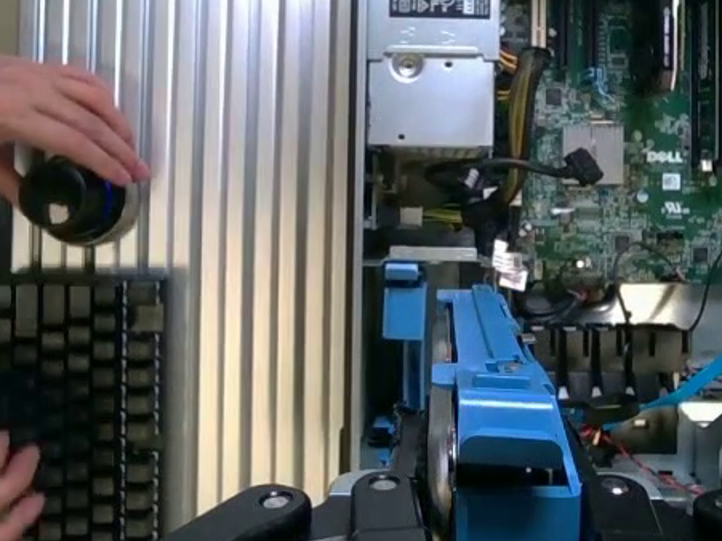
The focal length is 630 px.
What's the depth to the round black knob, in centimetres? 42.6 cm
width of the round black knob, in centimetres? 5.6 cm
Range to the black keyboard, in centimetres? 44.3 cm
